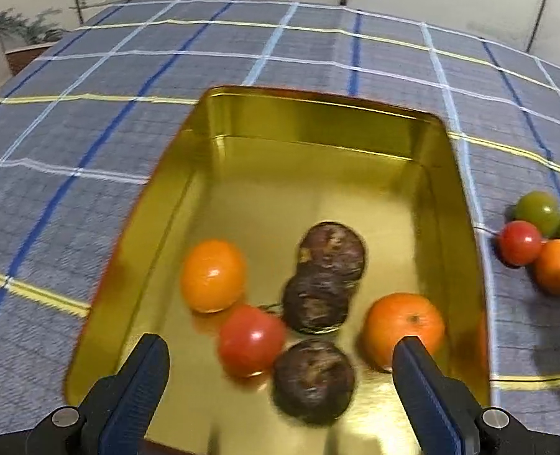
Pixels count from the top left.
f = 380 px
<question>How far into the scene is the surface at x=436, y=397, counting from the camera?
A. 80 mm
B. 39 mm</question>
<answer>A</answer>
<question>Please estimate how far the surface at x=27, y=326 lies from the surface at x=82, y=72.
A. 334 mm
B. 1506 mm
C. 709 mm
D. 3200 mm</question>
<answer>A</answer>
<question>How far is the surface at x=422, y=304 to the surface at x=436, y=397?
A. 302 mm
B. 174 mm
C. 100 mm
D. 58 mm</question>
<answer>C</answer>
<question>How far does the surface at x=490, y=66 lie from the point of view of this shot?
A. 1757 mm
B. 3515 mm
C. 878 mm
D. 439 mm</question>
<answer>D</answer>
